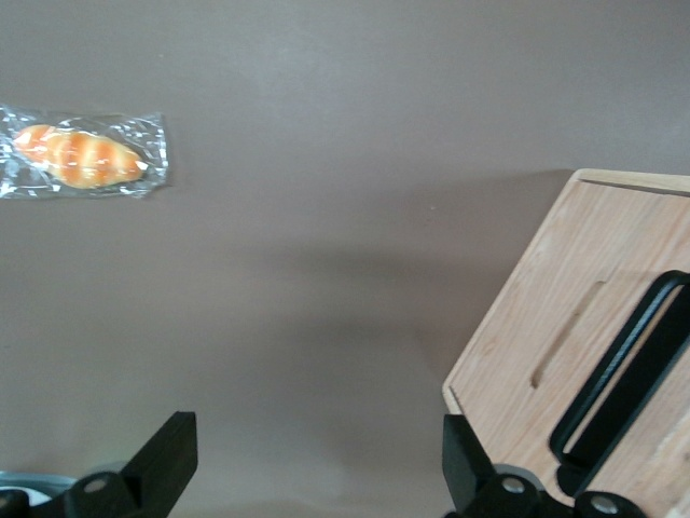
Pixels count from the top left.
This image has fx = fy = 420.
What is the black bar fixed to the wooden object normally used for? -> It is a handle, used for gripping and lifting or pulling the thing it is attached to.
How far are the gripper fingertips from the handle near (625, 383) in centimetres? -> 25.9cm
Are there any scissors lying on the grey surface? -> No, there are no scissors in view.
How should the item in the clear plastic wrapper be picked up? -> Gently, without squeezing it
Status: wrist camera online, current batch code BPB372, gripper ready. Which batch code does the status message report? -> BPB372
